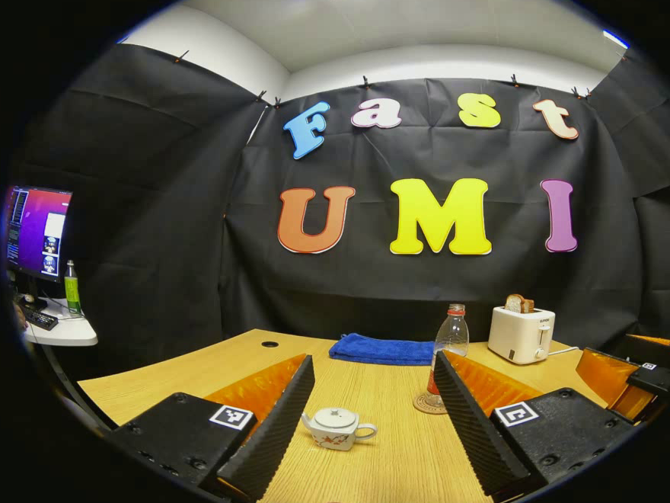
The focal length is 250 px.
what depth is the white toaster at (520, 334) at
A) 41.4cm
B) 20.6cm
A)
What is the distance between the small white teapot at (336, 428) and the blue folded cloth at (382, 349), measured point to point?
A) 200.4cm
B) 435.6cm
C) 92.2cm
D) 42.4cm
D)
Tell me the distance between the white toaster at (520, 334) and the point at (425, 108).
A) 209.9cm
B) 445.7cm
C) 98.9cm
C)
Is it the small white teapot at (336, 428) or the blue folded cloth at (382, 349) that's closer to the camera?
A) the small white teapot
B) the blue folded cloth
A)
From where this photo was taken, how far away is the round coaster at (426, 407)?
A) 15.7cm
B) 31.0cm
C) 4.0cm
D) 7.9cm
B)
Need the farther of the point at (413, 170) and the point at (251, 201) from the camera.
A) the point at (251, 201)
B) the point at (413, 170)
A)
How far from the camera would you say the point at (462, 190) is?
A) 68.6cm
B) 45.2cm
A)
